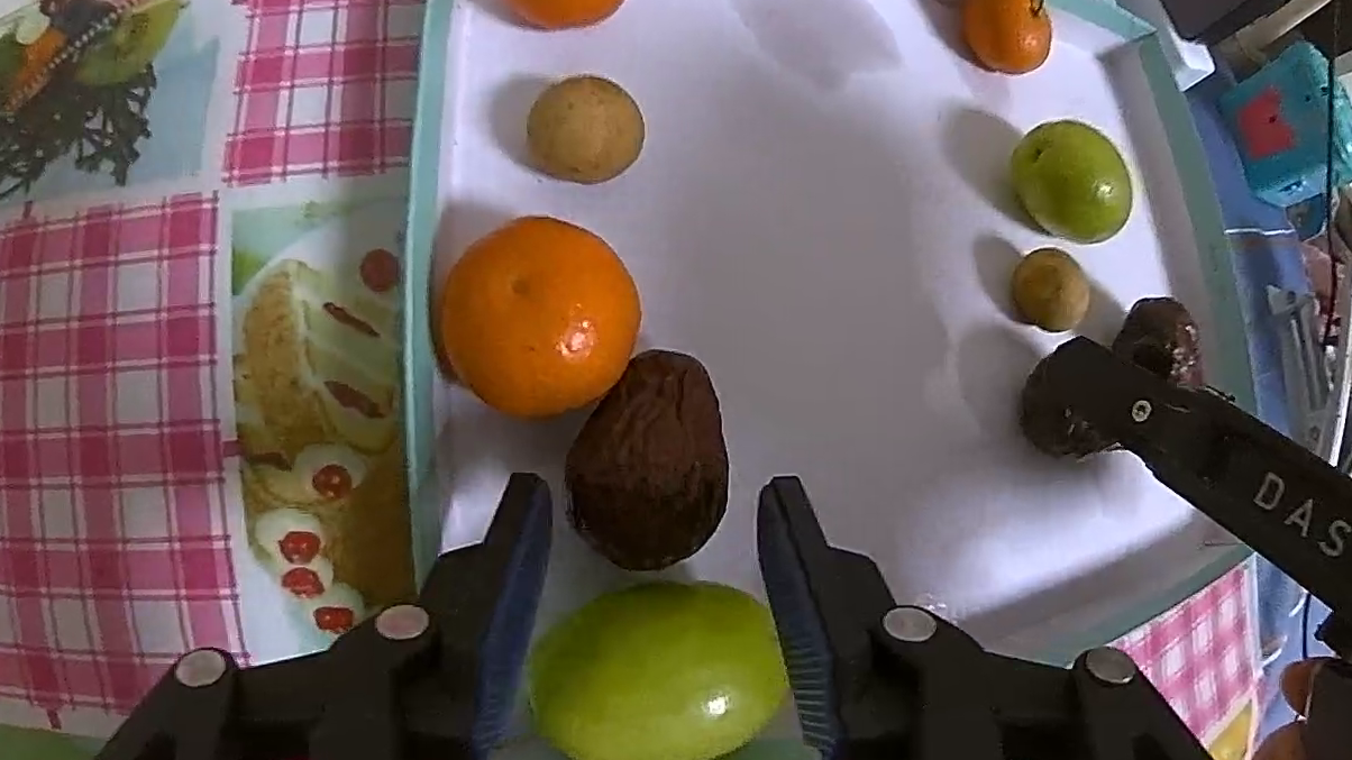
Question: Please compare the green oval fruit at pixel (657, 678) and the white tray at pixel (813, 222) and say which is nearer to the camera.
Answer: The green oval fruit is in front.

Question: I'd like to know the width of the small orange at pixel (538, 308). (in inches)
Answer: Just about 1.5 in.

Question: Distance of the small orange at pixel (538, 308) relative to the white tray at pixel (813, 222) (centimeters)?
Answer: Estimated: 9.0 cm.

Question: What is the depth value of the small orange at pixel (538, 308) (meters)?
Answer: Its depth is about 0.122 m.

